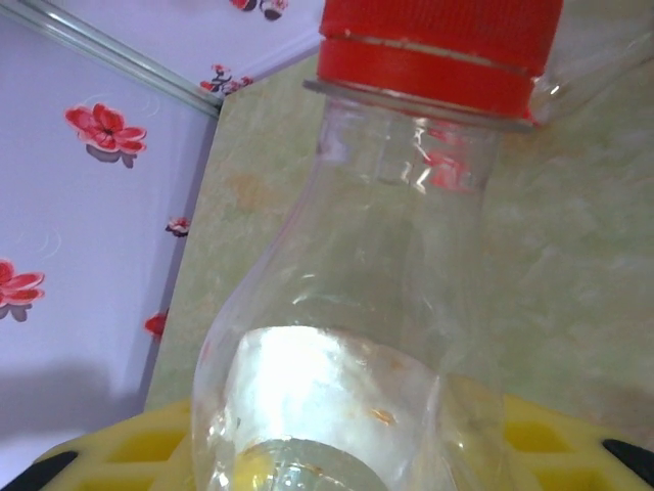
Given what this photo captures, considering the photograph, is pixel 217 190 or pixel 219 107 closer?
pixel 217 190

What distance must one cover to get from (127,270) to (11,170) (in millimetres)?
211

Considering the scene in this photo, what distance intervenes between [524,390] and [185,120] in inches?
26.81

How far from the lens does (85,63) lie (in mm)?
603

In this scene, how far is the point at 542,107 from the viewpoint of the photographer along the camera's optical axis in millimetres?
286

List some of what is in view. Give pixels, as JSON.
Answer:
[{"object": "red cap", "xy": [439, 46]}]

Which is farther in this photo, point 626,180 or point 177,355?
point 177,355

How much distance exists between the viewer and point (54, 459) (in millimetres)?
62

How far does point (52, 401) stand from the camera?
0.590 meters

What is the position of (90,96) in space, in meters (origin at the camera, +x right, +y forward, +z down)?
(-0.370, 0.609, -0.231)

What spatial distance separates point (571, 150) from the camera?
0.866ft

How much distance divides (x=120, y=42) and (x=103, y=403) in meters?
0.572

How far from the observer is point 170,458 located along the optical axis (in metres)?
0.063

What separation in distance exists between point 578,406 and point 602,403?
12mm

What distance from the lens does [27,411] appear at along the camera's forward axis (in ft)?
1.865

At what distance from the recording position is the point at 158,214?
688 mm

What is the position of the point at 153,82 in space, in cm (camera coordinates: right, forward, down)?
(-29.5, 66.1, -27.4)

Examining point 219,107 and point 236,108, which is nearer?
point 236,108
